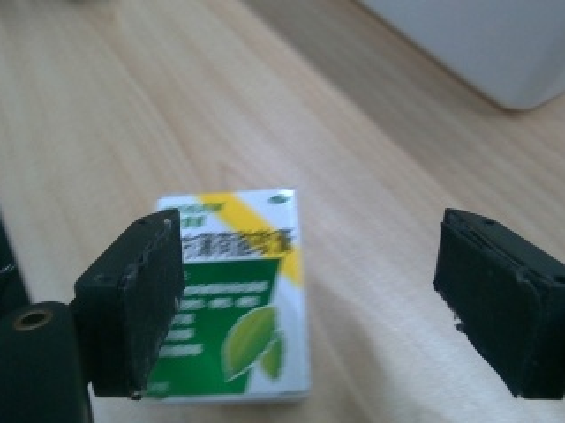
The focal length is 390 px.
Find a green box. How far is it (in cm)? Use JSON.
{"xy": [244, 309], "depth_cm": 11.0}
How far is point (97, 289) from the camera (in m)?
0.064
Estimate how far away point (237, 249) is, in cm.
11.8
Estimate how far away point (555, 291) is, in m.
0.064
